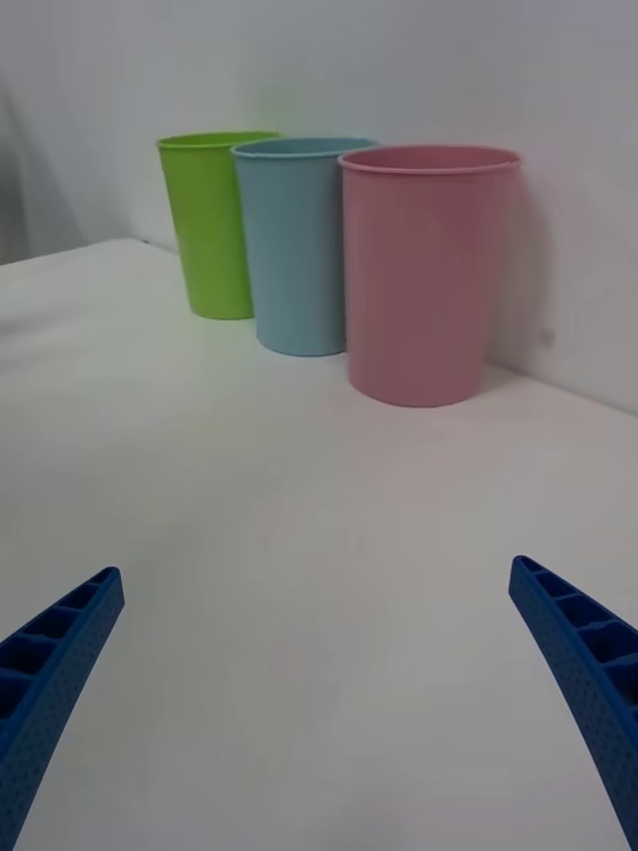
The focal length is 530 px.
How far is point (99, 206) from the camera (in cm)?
117.8
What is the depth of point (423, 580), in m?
0.35
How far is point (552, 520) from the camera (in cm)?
39.8
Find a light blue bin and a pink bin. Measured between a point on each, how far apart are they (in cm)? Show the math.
Light blue bin: at (291, 205), depth ≈ 52.8 cm
Pink bin: at (424, 249), depth ≈ 44.0 cm
Difference across the image ≈ 13.8 cm
Depth difference = 52.8 − 44.0 = 8.8 cm
Total distance = √(difference across the image² + depth difference²) = √(13.8² + 8.8²) = 16.4 cm
